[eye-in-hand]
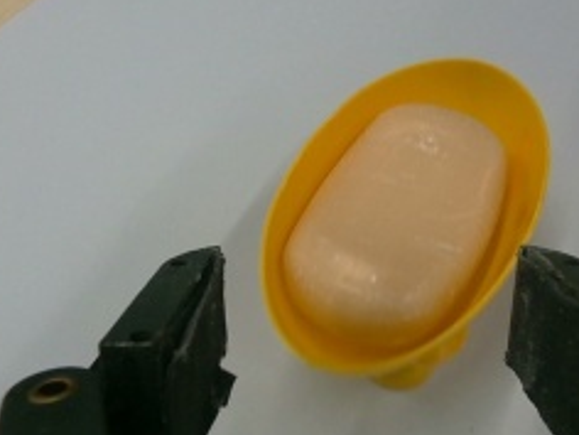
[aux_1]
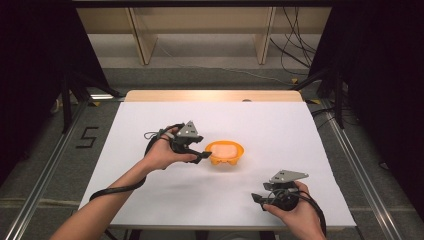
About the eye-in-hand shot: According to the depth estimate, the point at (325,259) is 179 millimeters from the camera.
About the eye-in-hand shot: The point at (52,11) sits 349 millimeters from the camera.
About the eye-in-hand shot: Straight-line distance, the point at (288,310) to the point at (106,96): 181 millimeters.
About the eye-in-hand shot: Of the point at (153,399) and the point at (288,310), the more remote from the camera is the point at (288,310).
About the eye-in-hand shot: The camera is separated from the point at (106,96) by 297 millimeters.
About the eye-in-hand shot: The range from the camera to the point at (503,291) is 208 millimeters.
